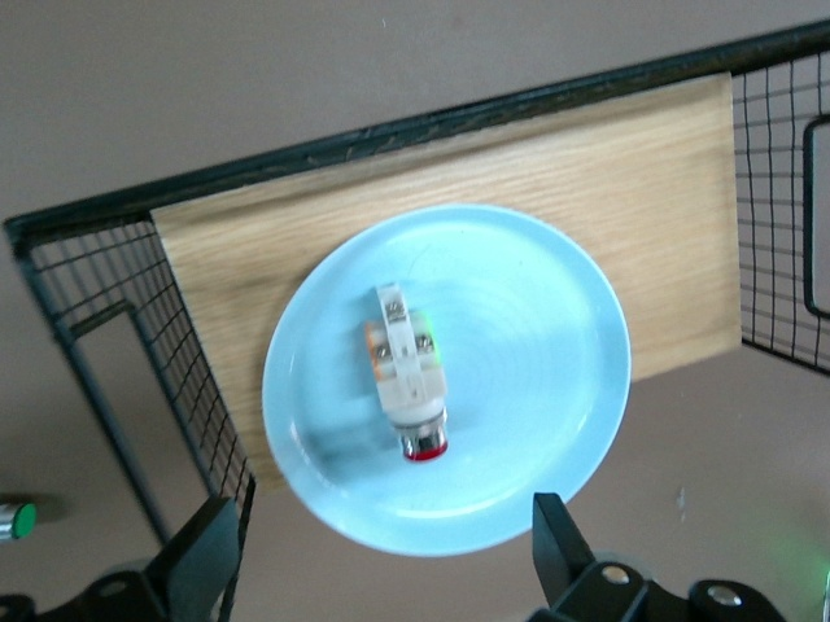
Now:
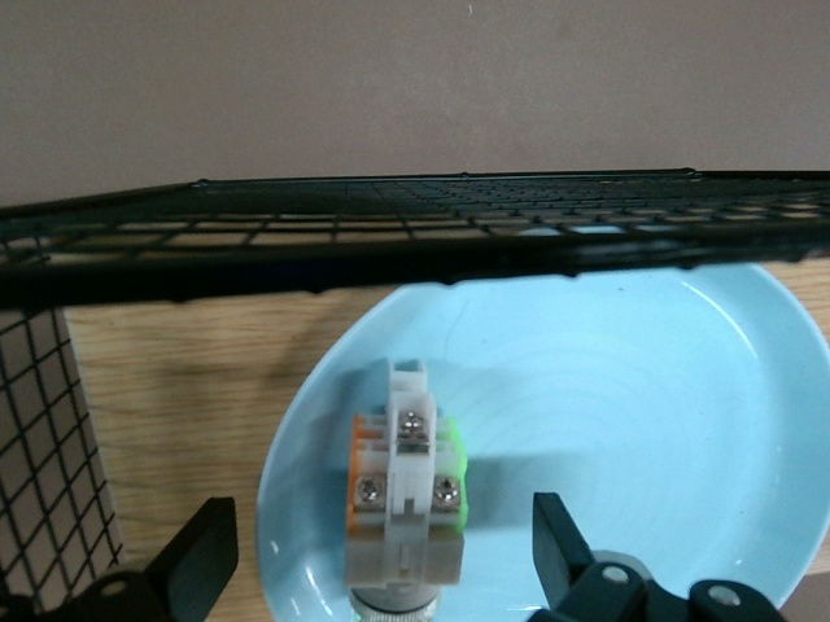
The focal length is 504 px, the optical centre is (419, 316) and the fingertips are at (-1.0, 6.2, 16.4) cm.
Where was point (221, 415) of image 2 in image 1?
[270, 310]
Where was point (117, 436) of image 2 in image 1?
[211, 335]
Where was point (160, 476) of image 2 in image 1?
[241, 358]
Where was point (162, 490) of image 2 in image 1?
[244, 367]
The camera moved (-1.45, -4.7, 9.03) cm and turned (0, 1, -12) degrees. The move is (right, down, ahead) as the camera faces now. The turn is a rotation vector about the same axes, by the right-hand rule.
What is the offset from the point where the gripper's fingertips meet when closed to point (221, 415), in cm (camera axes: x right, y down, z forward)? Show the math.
Same point in image 1: (270, 310)
Lens distortion: small
With the camera's turn undone = (270, 310) rotated by (0, -1, 12) degrees = (265, 278)
Disparity in y = 278 - 415 = -137 px
Pixels from centre = 278 - 316 = -38 px
Depth = (focal length * move down - pixels from centre * move ahead) / disparity = (504 * (-4.7) - (-38) * 9.03) / (-137) = (-2368.8 - (-343.14)) / (-137) = -2025.66 / (-137) = 14.8 cm
Right of the camera = (x - centre x) * depth / focal length = (221 - 419) * 14.8 / 504 = -5.8 cm
Down from the camera = (y - centre y) * depth / focal length = (415 - 316) * 14.8 / 504 = 2.9 cm
Offset = (right, down, depth) - fingertips = (-5.8, 2.9, 14.8) - (-1.0, 6.2, 16.4) = (-4.8, -3.3, -1.6) cm
Between the fingers? no
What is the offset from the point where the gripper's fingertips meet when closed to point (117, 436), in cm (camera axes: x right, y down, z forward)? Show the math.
Same point in image 1: (211, 335)
Lens distortion: small
With the camera's turn undone = (211, 335) rotated by (0, -1, 12) degrees = (201, 290)
Disparity in y = 290 - 436 = -146 px
Pixels from centre = 290 - 316 = -26 px
Depth = (focal length * move down - pixels from centre * move ahead) / disparity = (504 * (-4.7) - (-26) * 9.03) / (-146) = (-2368.8 - (-234.78)) / (-146) = -2134.02 / (-146) = 14.6 cm
Right of the camera = (x - centre x) * depth / focal length = (117 - 419) * 14.6 / 504 = -8.7 cm
Down from the camera = (y - centre y) * depth / focal length = (436 - 316) * 14.6 / 504 = 3.5 cm
Offset = (right, down, depth) - fingertips = (-8.7, 3.5, 14.6) - (-1.0, 6.2, 16.4) = (-7.7, -2.7, -1.8) cm
Between the fingers? no
